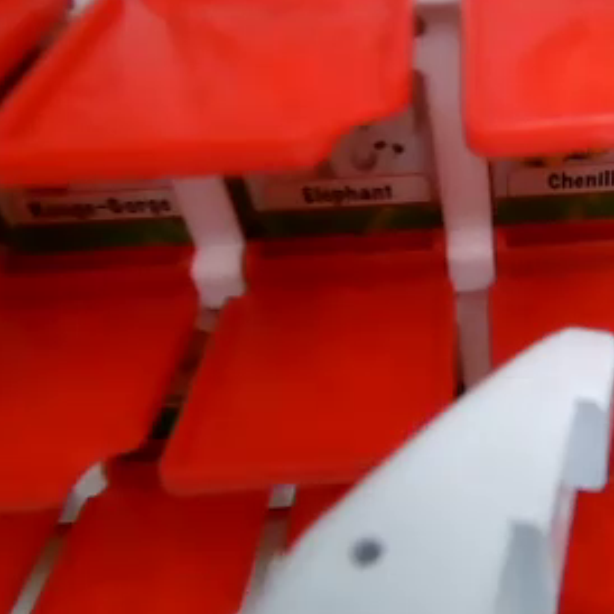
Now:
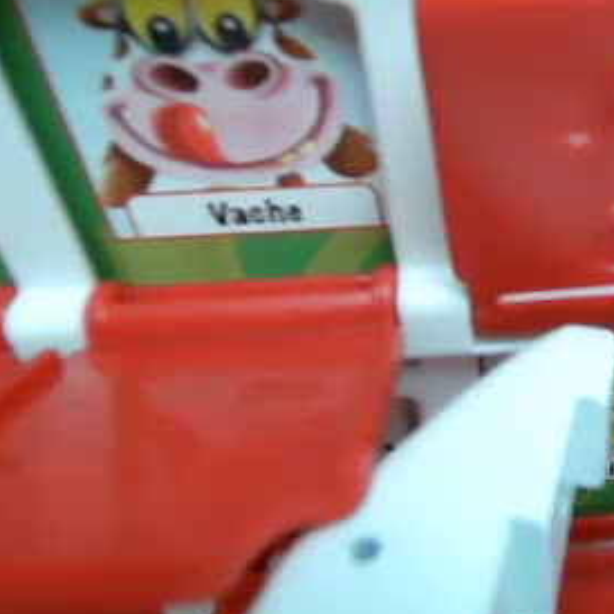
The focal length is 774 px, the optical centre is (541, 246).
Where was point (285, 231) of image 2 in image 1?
out of view
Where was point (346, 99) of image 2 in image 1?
out of view
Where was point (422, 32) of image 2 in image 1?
out of view
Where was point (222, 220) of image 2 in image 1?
out of view
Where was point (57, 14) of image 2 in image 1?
out of view
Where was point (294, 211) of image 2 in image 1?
out of view
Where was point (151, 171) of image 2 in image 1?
out of view
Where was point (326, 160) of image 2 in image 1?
out of view
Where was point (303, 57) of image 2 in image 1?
out of view
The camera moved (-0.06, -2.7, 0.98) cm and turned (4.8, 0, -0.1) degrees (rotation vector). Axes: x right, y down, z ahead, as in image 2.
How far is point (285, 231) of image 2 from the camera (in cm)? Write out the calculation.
In image 1: out of view, so can't triangulate
Estimated depth ≈ 6.9 cm
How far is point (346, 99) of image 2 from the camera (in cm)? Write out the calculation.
In image 1: out of view, so can't triangulate
Estimated depth ≈ 6.2 cm
